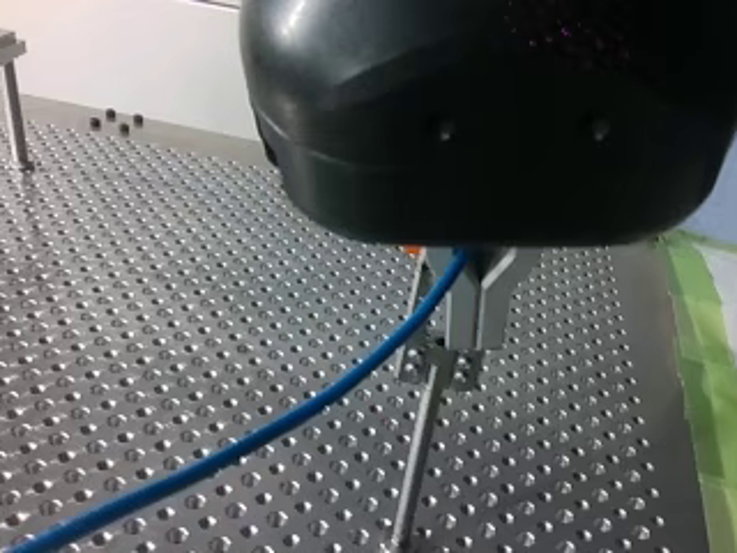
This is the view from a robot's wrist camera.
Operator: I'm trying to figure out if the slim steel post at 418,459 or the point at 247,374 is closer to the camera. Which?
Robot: the slim steel post at 418,459
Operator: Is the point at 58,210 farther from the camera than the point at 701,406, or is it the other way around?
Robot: the point at 58,210
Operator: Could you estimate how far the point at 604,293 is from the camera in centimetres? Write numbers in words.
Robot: fifty-six centimetres
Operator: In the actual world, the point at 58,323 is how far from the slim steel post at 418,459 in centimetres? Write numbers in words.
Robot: twenty-seven centimetres
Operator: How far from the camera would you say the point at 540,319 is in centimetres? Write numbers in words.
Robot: fifty-one centimetres
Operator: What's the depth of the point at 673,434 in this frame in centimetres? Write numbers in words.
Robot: forty-two centimetres
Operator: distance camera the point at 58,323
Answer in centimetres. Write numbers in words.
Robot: forty-five centimetres
